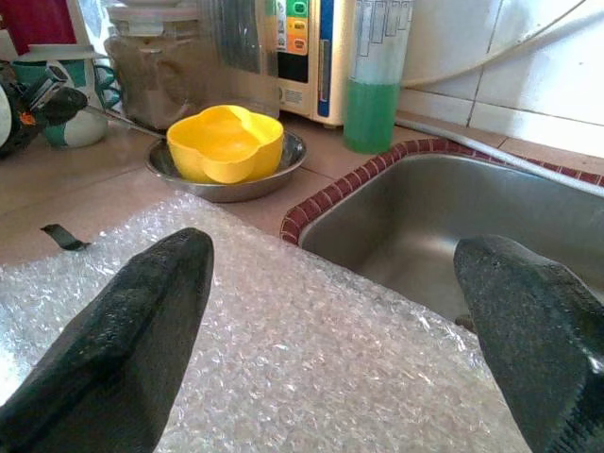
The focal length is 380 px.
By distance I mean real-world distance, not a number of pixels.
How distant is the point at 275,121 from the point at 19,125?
233mm

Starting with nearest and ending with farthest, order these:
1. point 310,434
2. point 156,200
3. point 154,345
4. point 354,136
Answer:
point 154,345 < point 310,434 < point 156,200 < point 354,136

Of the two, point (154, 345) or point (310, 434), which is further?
point (310, 434)

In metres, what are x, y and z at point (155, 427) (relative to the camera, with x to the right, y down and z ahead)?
(-0.026, 0.037, 0.068)

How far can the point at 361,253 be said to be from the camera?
457 millimetres

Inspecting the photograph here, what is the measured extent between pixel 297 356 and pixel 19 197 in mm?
321

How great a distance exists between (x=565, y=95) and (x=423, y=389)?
444mm

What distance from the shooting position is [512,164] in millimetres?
440

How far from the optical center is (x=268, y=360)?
0.186 metres

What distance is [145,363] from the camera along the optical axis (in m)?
0.061

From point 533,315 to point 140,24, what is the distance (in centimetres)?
47.4

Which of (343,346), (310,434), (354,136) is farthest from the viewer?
(354,136)

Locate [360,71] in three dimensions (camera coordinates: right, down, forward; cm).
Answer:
(6.2, -16.1, 40.4)

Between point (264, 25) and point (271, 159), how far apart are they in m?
0.209

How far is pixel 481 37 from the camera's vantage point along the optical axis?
478 mm

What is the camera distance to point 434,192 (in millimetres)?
492

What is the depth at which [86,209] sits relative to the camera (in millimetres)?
332

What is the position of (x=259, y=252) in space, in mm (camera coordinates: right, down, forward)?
(-29, 21, 257)

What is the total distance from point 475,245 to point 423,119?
19.78 inches

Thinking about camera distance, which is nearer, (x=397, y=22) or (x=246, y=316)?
(x=246, y=316)

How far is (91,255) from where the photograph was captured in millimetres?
257

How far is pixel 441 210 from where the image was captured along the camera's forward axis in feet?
1.649

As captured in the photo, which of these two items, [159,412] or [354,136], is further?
[354,136]
